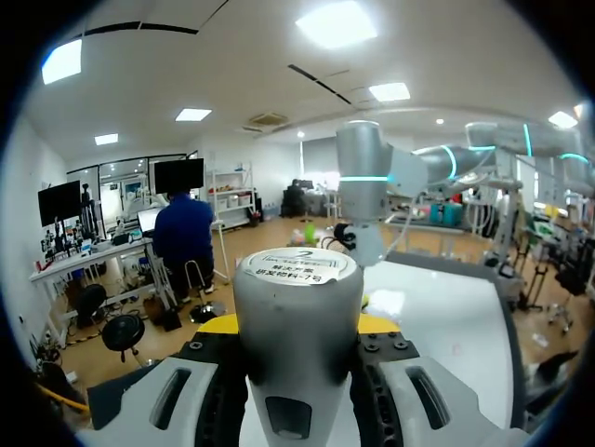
Quick one: depth of pixel 304,154? Give it in m.
The estimated depth of pixel 304,154 from the camera is 5.8 meters.
Relative to pixel 210,235, how far back does pixel 203,146 sit? Give it in m.
Relative to pixel 210,235, pixel 203,146 is further back by 2.8 meters.
Is it the case that pixel 197,159 lies farther from the camera than pixel 409,124?
no
Can you see whether pixel 438,343 or pixel 233,78 is farther from the camera?
Checking pixel 438,343 against pixel 233,78, the farther from the camera turns out to be pixel 233,78.
Give an estimate of the distance between pixel 203,146 and pixel 409,124. Give it in m.
A string stretched from pixel 203,146 to pixel 409,124 would measure 5.0 meters.
